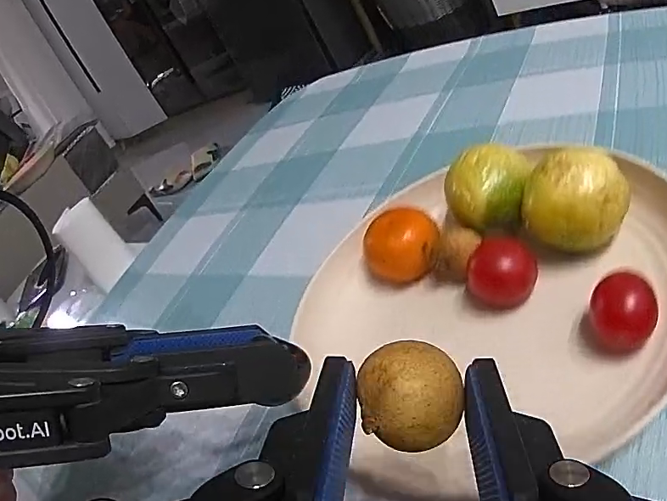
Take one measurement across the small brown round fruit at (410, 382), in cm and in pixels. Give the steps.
Real span ~ 2.7 cm
Edge pixels: (410, 340), (410, 452)
Apparent span = 452 - 340 = 112 px
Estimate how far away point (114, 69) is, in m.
2.634
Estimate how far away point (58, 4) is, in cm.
235.4
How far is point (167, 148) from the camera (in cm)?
256.1
